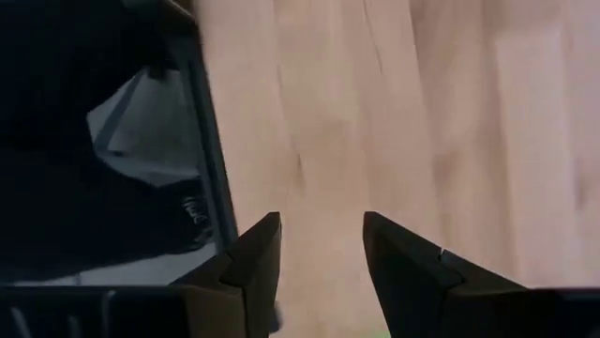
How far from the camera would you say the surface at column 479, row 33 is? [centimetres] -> 20.8 centimetres.
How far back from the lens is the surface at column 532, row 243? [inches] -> 8.7 inches.
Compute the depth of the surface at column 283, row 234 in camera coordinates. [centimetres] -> 23.6 centimetres.
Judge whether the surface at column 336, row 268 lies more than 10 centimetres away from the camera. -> Yep.
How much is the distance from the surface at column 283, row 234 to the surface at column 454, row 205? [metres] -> 0.130 metres.
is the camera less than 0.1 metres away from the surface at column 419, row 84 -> Nope.
